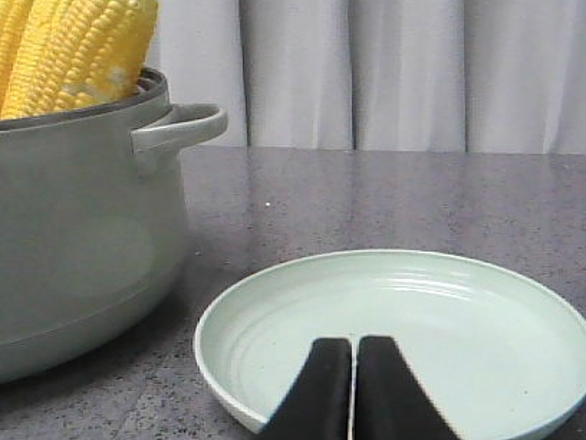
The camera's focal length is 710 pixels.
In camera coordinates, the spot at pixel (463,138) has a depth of 795 millimetres.
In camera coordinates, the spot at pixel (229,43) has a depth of 790 millimetres.
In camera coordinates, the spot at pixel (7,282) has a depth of 329 millimetres.
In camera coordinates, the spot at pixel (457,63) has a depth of 758 millimetres.
